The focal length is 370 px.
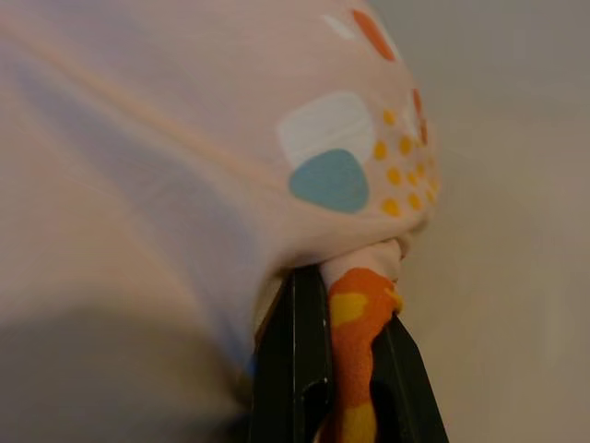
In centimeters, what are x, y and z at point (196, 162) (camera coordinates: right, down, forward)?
(-2.2, -1.3, 8.5)

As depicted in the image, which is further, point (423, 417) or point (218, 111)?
point (218, 111)

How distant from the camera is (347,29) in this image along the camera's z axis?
0.382 ft

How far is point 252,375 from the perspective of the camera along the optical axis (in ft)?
0.254

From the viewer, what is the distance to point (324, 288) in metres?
0.078

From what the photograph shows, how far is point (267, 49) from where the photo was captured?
0.333 feet

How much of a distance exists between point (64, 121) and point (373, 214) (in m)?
0.078

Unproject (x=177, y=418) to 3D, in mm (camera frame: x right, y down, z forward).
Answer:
(-24, 41, 77)

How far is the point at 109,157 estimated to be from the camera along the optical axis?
0.287ft

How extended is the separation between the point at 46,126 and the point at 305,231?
67 millimetres

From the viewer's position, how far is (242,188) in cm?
8.2

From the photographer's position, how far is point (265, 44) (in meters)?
0.102

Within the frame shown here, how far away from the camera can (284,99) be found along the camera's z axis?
0.099 meters

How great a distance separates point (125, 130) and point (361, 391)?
7.5 cm

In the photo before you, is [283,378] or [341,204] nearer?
[283,378]

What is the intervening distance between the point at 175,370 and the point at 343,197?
55 millimetres

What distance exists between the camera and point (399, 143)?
117 mm

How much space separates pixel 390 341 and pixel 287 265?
0.025 metres

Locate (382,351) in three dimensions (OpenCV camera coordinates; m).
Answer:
(0.016, 0.024, 0.069)

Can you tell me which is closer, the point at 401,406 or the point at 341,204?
the point at 401,406
